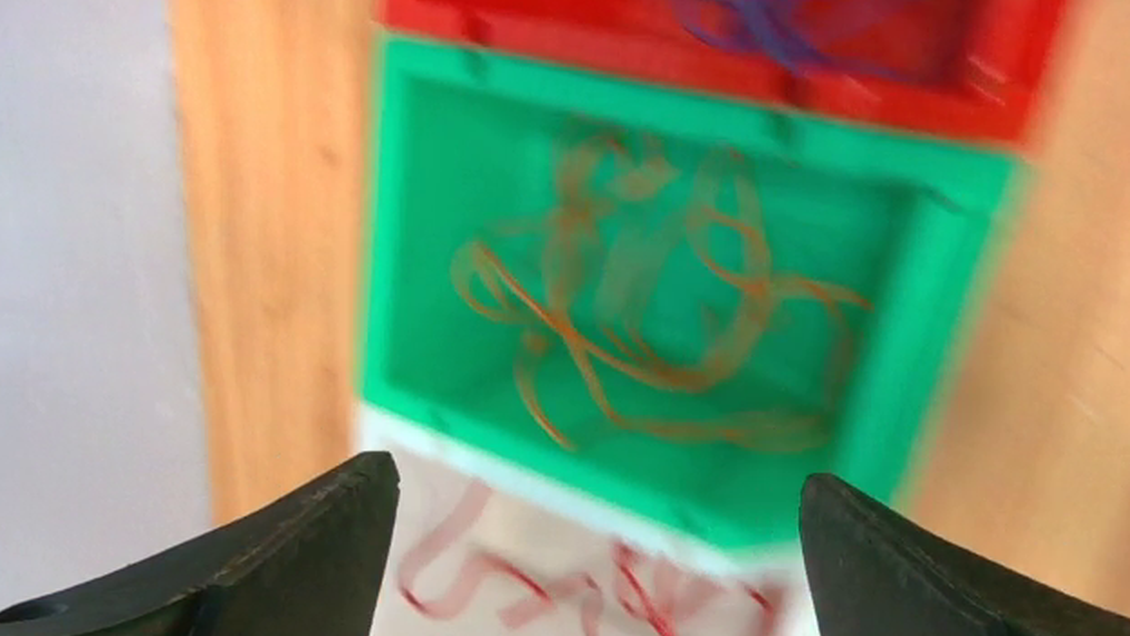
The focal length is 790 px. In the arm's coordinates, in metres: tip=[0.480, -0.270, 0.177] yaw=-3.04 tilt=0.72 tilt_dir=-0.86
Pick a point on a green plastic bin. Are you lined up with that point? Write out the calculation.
Green plastic bin: pixel (881, 200)
Spot straight below the gripper: (791, 323)
Gap right in the picture ≈ 0.025 m
Gap up in the picture ≈ 0.044 m
Picture right, in the arm's axes = (cos(yaw), sin(yaw)) = (cos(-3.04), sin(-3.04)) = (-0.995, -0.101)
Picture up, in the arm's axes = (-sin(yaw), cos(yaw)) = (0.101, -0.995)
Move = gap right × picture right + gap up × picture up = 0.025 × (-0.995, -0.101) + 0.044 × (0.101, -0.995) = (-0.020, -0.046) m
Target = tip + move = (0.480, -0.270) + (-0.020, -0.046) = (0.460, -0.316) m
Distance to move = √((-0.020)² + (-0.046)²) = 0.050 m
Lined up (within 0.02 m)? 0.050 ≥ 0.02, so no
